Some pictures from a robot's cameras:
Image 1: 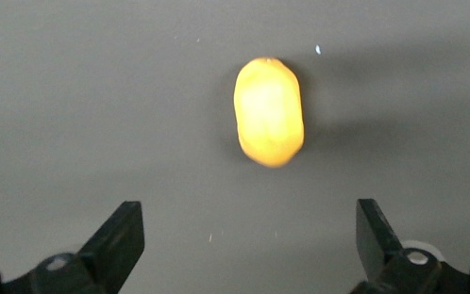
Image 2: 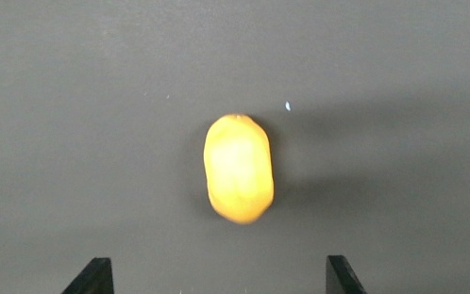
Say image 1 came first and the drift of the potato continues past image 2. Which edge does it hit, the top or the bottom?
the bottom
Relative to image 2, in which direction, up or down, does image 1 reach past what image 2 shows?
down
